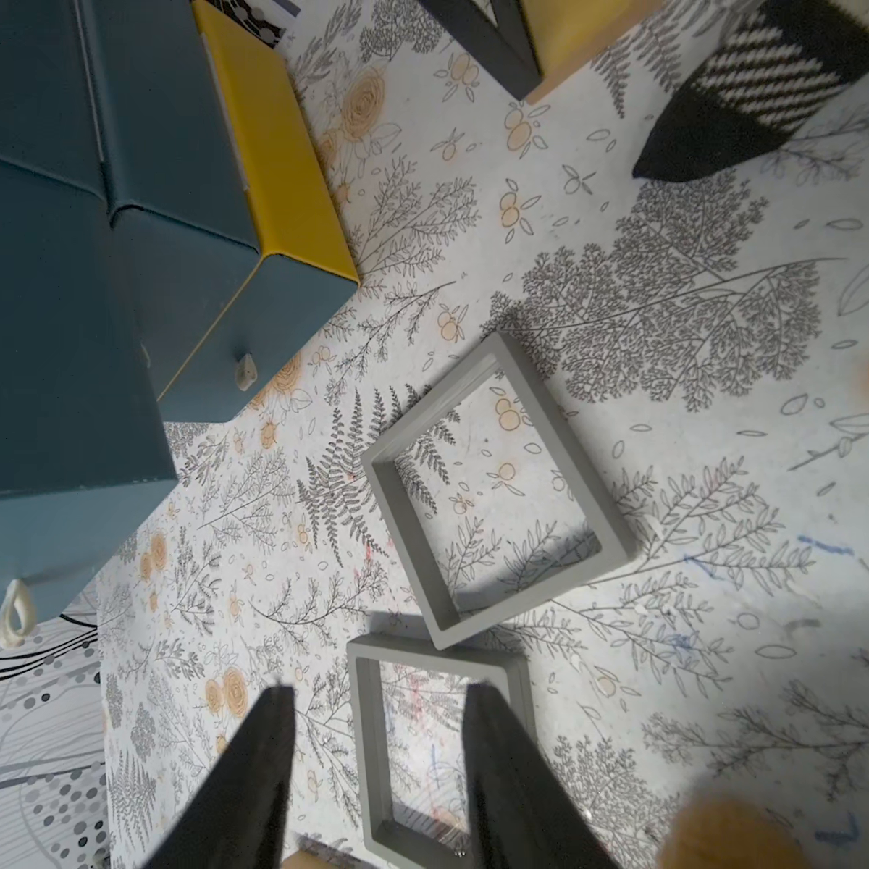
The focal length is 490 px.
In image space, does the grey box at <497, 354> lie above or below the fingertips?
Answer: Above.
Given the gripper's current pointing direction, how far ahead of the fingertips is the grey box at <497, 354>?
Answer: Approx. 0.156 metres.
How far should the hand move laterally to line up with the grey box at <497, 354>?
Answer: Right: 0.054 metres.
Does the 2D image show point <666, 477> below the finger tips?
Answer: No.
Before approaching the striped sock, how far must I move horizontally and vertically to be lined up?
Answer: Right: 0.128 metres, up: 0.121 metres.
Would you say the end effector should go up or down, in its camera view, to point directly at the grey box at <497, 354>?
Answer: Up.
